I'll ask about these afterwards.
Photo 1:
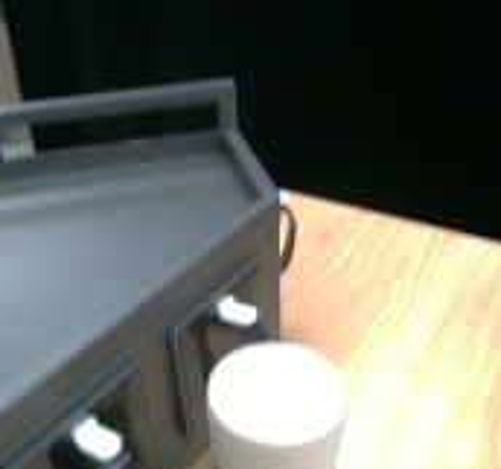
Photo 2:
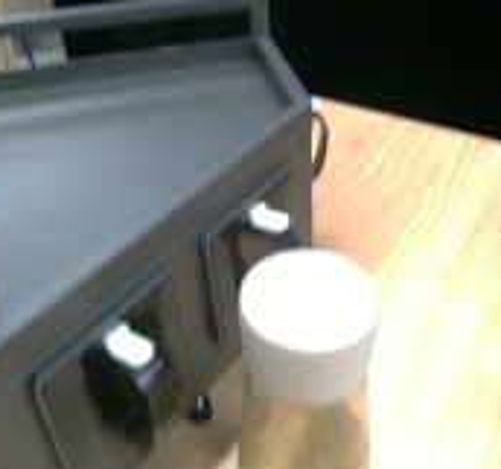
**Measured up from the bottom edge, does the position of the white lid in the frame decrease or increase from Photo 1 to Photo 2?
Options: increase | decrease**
increase

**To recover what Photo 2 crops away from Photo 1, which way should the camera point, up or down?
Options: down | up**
up

